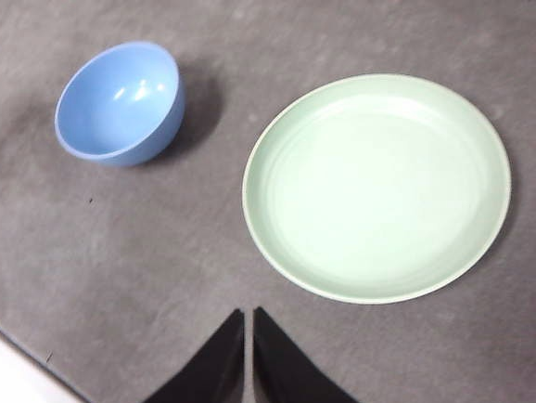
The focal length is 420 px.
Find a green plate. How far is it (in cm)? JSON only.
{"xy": [378, 178], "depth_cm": 35.0}
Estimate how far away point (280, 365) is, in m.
0.09
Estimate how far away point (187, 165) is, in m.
0.42
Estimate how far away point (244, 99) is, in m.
0.43
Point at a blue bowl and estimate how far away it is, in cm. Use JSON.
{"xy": [121, 106], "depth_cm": 46.2}
